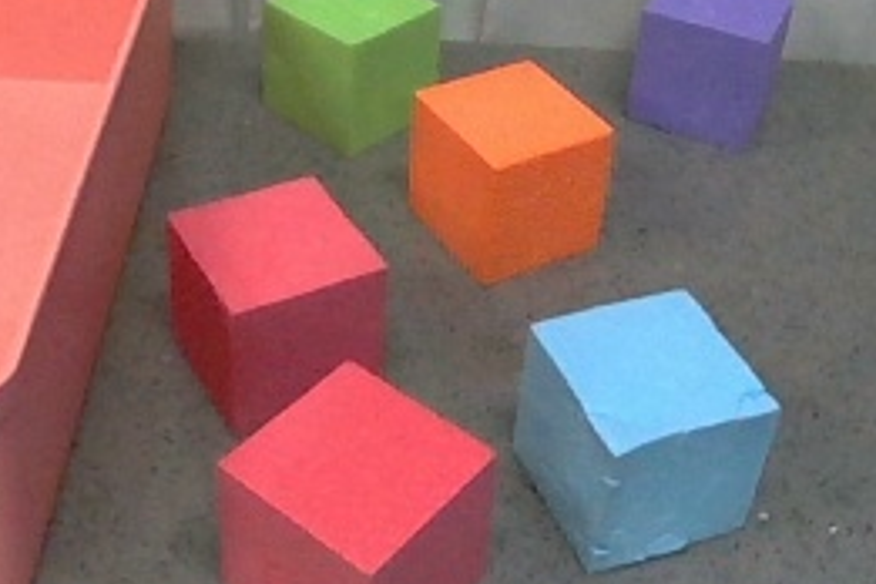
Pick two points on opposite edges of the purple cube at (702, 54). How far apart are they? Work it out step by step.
Physical size ≈ 6.8 cm
Opposite edges: (637, 38), (777, 73)
Apparent size = √((777 − 637)² + (73 − 38)²) = 144 px
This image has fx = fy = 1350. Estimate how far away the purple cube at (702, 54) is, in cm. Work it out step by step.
Distance from the camera = focal length × physical size / apparent size = 1350 × 6.8 / 144 = 63.8 cm
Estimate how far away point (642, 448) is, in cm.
40.4
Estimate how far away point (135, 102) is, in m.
0.53
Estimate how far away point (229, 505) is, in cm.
39.4
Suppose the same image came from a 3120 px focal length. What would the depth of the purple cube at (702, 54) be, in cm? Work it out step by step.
Distance from the camera = focal length × physical size / apparent size = 3120 × 6.8 / 144 = 147.3 cm
